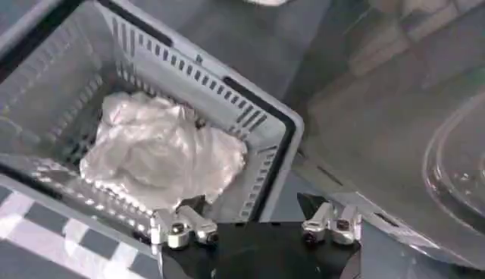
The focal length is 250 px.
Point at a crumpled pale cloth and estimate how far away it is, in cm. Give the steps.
Location: (163, 152)
Endpoints: (97, 132), (229, 183)
Apparent span = √((229 - 97)² + (183 - 132)²) = 142 px
Actual span ≈ 27.1 cm
Depth = focal length · actual span / apparent span = 250 · 27.1 / 142 = 47.7 cm
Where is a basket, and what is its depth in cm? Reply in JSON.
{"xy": [261, 129], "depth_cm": 46.2}
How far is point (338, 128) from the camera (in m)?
0.426
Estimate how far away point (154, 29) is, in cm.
37.2
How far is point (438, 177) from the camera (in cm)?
39.8
